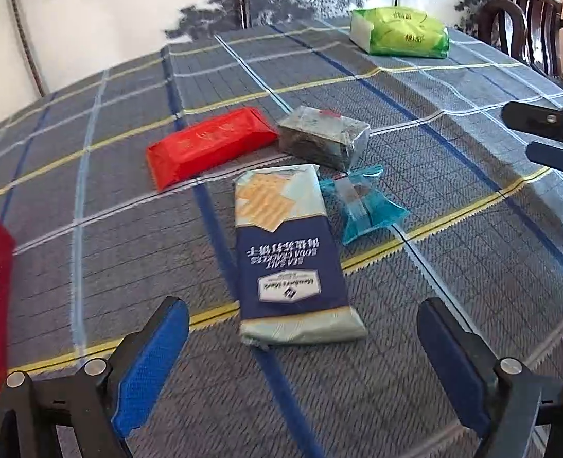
**Question:** Which object, pixel (105, 64) or pixel (110, 140), has more distance to the camera? Tell me briefly.
**Answer:** Farther: pixel (105, 64)

**Question:** Which object, pixel (269, 193) or pixel (306, 303), has more distance to the camera? Tell me briefly.
**Answer:** Farther: pixel (269, 193)

**Question:** Which object, pixel (384, 95) or pixel (495, 74), has more distance to the camera? Tell me briefly.
**Answer:** Farther: pixel (495, 74)

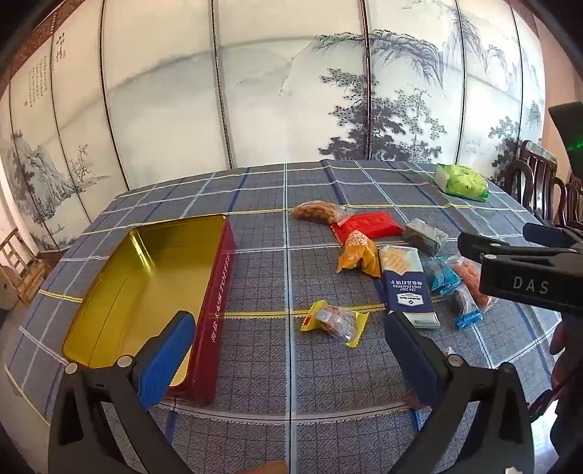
**Question:** Which object, pixel (434, 124) or pixel (410, 237), has more distance to the camera? Tell me briefly.
**Answer:** Farther: pixel (434, 124)

**Question:** Which object, pixel (387, 241) or pixel (192, 296), has more distance to the camera? Tell me briefly.
**Answer:** Farther: pixel (387, 241)

**Question:** Which object, pixel (274, 264) or pixel (122, 226), has more distance to the camera? Tell me briefly.
**Answer:** Farther: pixel (122, 226)

